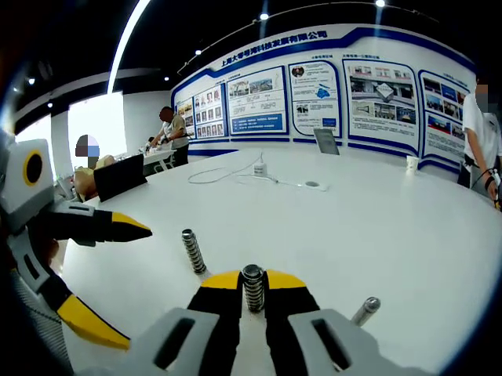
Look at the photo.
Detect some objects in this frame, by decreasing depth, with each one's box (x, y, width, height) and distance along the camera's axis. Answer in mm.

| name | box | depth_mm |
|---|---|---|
| blue white wall poster | [177, 97, 18, 40] | 3581 |
| blue white wall poster | [195, 85, 31, 54] | 3158 |
| blue white wall poster | [227, 67, 60, 69] | 2326 |
| blue white wall poster | [289, 61, 52, 76] | 1690 |
| white power adapter | [253, 161, 14, 16] | 496 |

